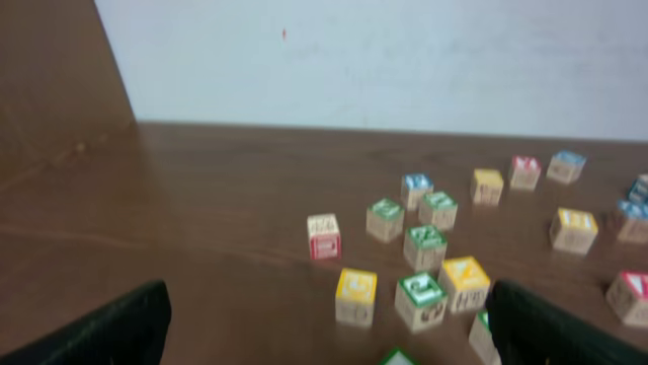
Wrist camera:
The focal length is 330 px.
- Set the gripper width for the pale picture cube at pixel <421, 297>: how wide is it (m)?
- The pale picture cube at pixel <421, 297> is roughly 0.044 metres across.
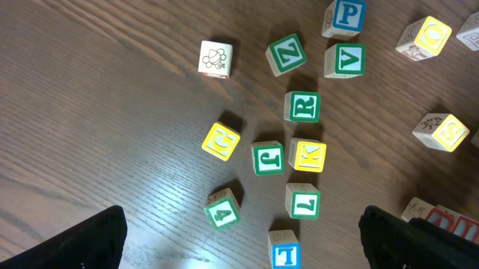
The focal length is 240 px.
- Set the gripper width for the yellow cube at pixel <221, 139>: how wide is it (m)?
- The yellow cube at pixel <221, 139> is roughly 0.029 metres across.
